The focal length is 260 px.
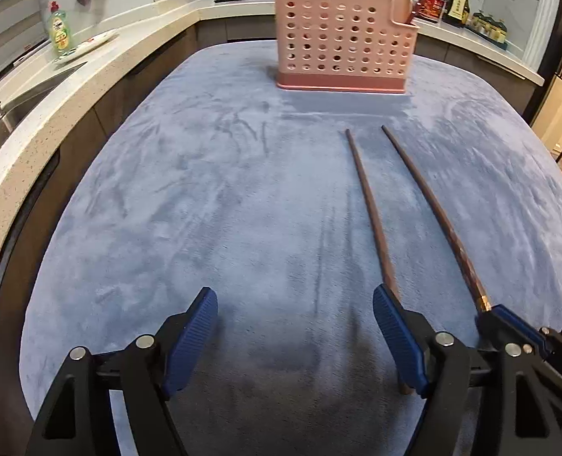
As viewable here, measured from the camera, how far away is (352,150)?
23.1 cm

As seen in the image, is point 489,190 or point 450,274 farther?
point 489,190

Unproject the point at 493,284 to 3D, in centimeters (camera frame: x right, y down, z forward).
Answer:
(16.6, 4.6, 14.9)

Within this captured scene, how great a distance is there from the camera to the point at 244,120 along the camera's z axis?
0.862 feet

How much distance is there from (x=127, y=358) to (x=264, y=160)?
0.637ft

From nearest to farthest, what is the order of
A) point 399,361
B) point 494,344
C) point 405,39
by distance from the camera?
point 399,361 < point 494,344 < point 405,39

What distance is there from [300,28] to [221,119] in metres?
0.144

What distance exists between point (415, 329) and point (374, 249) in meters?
0.101

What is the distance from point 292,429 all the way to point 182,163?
0.231 m

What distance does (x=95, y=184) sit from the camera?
8.71 inches

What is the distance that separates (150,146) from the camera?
0.815ft

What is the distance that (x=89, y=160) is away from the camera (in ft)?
1.002

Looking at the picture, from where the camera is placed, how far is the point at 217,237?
0.183 m

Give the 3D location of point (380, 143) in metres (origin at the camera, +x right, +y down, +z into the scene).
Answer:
(0.100, -0.085, 0.237)

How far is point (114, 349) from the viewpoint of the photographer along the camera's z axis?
0.136 meters

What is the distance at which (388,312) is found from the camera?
93mm

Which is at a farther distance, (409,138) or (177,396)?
(409,138)

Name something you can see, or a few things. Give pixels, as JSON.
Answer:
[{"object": "sink", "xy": [19, 101]}]
